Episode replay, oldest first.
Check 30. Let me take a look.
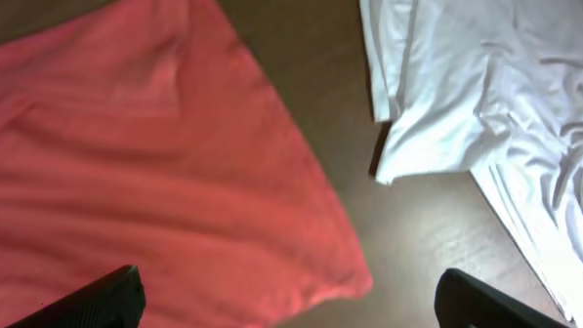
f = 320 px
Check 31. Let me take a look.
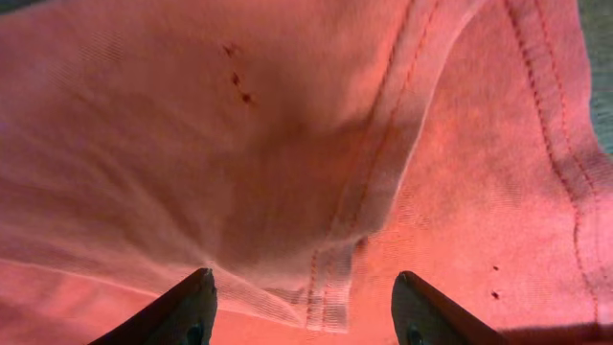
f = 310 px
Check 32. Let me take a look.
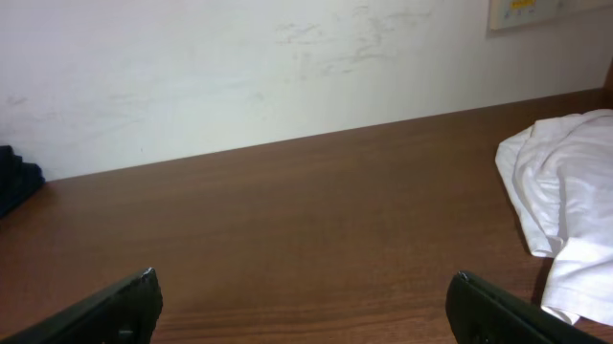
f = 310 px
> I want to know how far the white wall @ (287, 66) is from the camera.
Seen from the camera, the white wall @ (287, 66) lies at a depth of 56.0 cm.
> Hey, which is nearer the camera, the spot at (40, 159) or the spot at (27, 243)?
Comparing how far the spot at (40, 159) and the spot at (27, 243) are from the camera, the nearer is the spot at (27, 243).
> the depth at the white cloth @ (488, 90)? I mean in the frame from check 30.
The distance between the camera and the white cloth @ (488, 90) comes out to 34.4 cm.
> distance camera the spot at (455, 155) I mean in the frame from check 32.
The distance from the camera to the spot at (455, 155) is 46.8 cm.
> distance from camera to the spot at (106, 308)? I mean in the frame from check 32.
The depth at the spot at (106, 308) is 6.9 cm.
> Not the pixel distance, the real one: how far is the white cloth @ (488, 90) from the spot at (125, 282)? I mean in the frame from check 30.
Straight-line distance, the white cloth @ (488, 90) to the spot at (125, 282): 38.5 cm.
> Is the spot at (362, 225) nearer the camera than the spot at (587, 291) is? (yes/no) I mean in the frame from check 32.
no
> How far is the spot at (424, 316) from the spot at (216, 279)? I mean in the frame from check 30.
The spot at (424, 316) and the spot at (216, 279) are 26.1 cm apart.
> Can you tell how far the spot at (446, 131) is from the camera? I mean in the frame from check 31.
The depth at the spot at (446, 131) is 9.9 cm.
